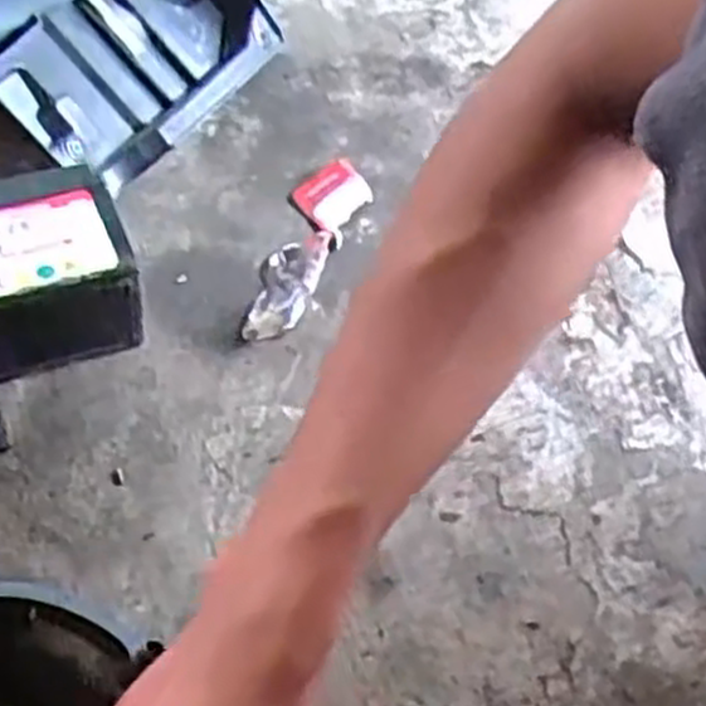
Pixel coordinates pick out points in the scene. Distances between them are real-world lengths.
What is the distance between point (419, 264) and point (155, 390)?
244mm

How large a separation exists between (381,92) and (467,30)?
11.0 cm

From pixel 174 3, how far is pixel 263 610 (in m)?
0.511

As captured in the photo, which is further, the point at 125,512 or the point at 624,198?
the point at 125,512

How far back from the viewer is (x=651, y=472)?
0.543 meters

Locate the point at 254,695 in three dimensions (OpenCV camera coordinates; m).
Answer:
(-0.031, 0.108, 0.315)

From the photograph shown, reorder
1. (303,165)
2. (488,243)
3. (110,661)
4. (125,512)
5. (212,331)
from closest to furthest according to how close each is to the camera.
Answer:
(488,243), (110,661), (125,512), (212,331), (303,165)

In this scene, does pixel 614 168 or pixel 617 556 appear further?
pixel 617 556

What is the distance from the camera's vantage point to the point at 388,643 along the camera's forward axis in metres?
0.473

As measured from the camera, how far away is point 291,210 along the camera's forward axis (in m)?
0.636

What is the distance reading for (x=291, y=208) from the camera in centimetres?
63.6

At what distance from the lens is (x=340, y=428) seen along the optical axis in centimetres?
33.9

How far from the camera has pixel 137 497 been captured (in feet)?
1.641

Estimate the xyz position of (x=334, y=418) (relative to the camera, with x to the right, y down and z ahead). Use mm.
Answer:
(-6, 22, 341)

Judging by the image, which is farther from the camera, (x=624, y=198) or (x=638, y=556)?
(x=638, y=556)

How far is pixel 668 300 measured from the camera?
2.032 ft

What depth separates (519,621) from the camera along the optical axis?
1.600 ft

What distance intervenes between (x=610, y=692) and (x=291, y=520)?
0.729ft

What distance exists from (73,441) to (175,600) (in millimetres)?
102

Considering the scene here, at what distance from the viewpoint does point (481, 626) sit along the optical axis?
484mm

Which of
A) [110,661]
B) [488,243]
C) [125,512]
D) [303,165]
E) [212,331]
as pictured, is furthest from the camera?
[303,165]

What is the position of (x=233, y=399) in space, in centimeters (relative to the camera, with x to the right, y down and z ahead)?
(-6.5, 2.5, 54.3)

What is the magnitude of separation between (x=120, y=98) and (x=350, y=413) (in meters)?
0.392
